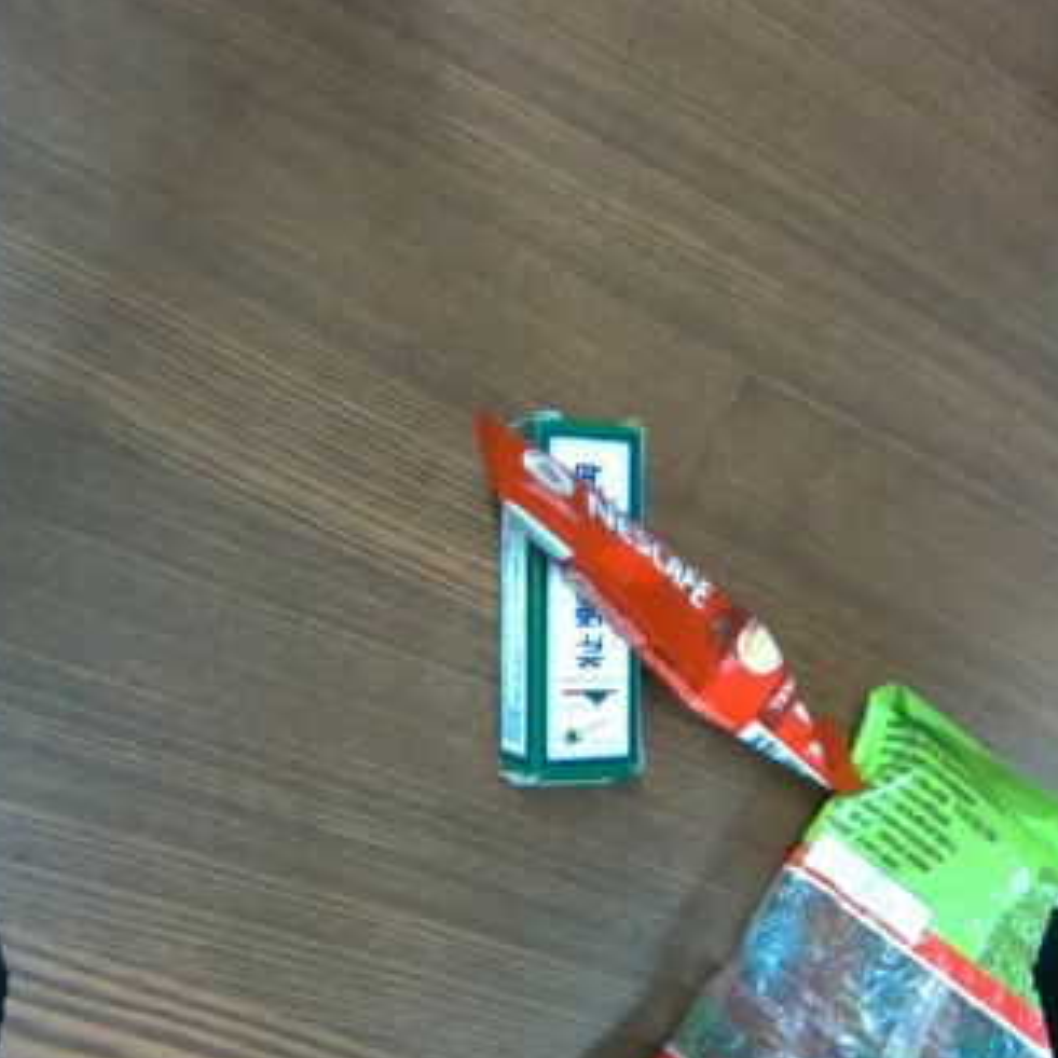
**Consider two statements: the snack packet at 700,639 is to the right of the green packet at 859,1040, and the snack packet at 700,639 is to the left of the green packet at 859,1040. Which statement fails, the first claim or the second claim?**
the first claim

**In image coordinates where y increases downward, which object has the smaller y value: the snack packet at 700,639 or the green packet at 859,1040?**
the snack packet

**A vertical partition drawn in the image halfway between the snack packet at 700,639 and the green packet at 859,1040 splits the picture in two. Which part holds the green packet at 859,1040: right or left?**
right

